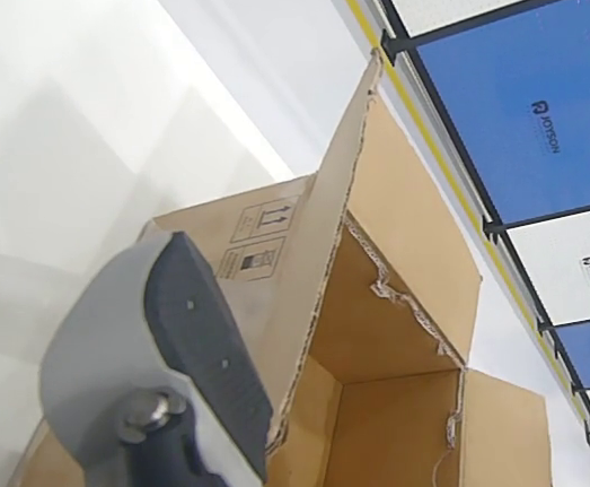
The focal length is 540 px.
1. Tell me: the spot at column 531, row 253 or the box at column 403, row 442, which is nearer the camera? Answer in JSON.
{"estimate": "box at column 403, row 442"}
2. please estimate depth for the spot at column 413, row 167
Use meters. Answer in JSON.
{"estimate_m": 0.51}
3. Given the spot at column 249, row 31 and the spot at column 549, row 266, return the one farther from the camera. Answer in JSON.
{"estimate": "spot at column 549, row 266"}
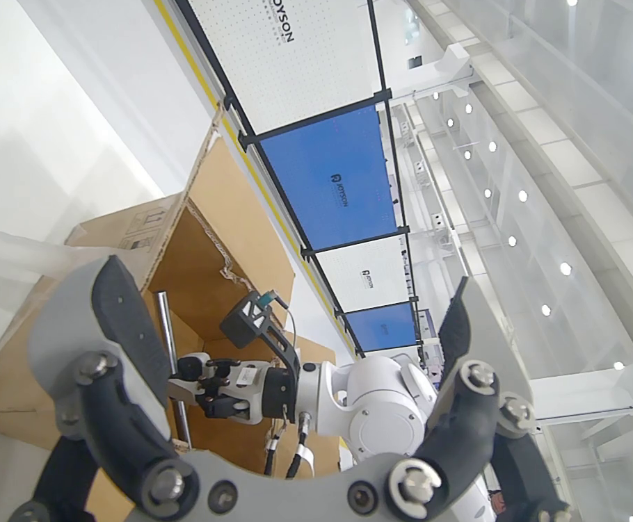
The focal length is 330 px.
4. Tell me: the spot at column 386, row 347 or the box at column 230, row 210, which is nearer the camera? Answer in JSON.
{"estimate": "box at column 230, row 210"}
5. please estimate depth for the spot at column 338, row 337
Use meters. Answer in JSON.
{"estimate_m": 4.63}
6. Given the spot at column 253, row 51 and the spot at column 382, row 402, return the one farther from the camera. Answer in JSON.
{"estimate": "spot at column 253, row 51"}
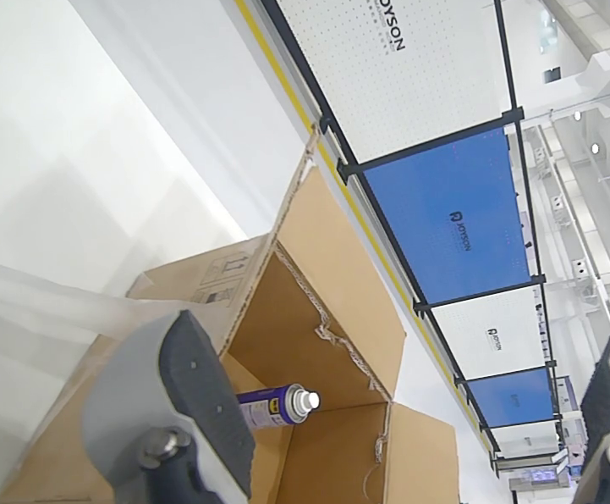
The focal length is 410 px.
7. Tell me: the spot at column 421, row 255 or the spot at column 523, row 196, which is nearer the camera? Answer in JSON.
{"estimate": "spot at column 523, row 196"}
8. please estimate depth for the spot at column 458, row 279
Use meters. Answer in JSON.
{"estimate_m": 3.24}
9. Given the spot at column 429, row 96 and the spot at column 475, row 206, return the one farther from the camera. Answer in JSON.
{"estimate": "spot at column 475, row 206"}
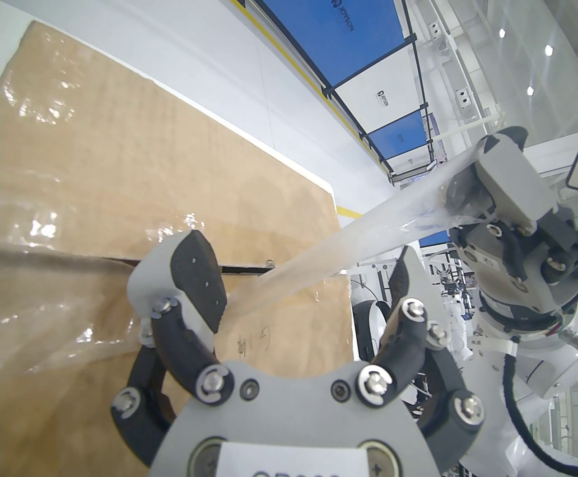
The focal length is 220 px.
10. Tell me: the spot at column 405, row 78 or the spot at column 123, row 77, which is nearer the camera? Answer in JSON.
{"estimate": "spot at column 123, row 77"}
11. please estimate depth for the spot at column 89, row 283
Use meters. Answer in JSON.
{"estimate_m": 0.09}
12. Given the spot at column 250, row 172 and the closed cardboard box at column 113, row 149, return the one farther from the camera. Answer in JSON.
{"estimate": "spot at column 250, row 172"}
